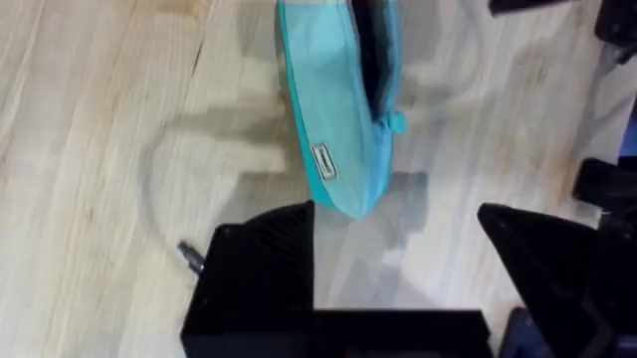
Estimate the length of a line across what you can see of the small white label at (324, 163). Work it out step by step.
Actual size ≈ 3.3 cm
Edges: (316, 144), (331, 179)
Size in pixels = sqrt((331 - 316)^2 + (179 - 144)^2) = 38 px
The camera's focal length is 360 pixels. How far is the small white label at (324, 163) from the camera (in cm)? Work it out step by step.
Distance from the camera = focal length * actual size / size in pixels = 360 * 3.3 / 38 = 31.3 cm
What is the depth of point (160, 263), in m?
0.345
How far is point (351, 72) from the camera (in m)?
0.267
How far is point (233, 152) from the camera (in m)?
0.347
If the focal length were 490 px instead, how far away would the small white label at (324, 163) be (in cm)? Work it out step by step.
Distance from the camera = focal length * actual size / size in pixels = 490 * 3.3 / 38 = 42.6 cm
